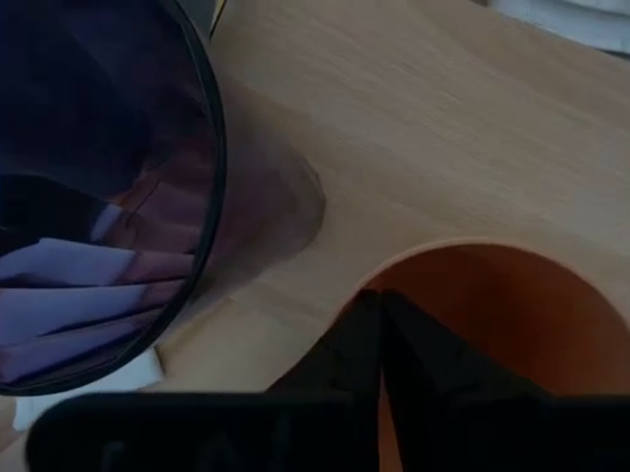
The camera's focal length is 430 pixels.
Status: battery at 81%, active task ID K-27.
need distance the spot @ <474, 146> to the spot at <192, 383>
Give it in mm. 240 millimeters
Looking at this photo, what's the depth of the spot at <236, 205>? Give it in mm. 84 millimeters
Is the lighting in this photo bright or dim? Dim
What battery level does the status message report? The battery is reported at 81%.
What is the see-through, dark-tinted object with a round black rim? A translucent cup-like container
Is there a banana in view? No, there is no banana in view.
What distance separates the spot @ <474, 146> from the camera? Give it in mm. 216 millimeters
